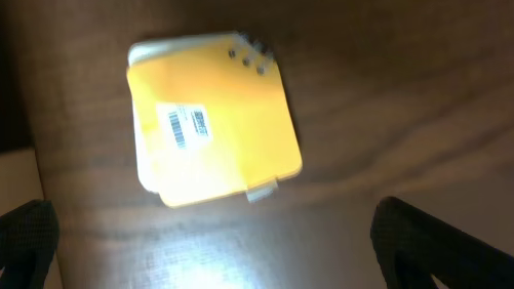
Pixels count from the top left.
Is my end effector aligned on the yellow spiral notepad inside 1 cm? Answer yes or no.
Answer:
No.
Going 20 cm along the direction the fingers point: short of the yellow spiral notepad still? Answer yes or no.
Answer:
No.
